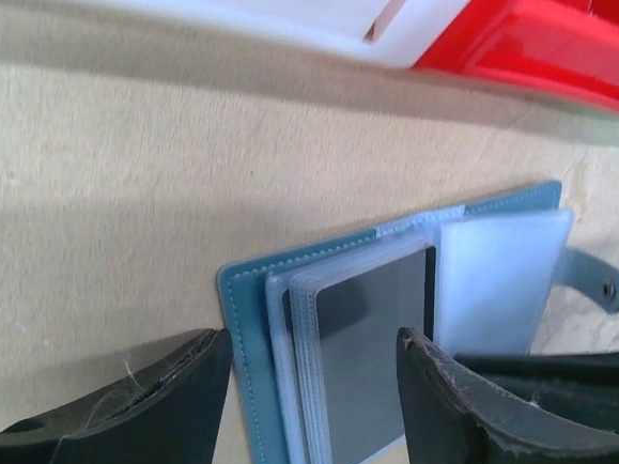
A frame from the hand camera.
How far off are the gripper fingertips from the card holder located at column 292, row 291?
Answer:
Estimated at 0.7 in.
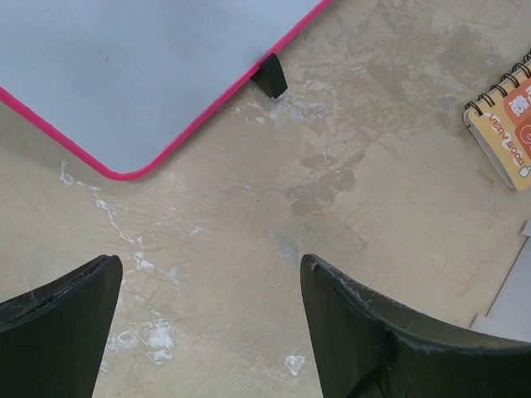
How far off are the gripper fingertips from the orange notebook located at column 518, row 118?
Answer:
Estimated at 11.3 in.
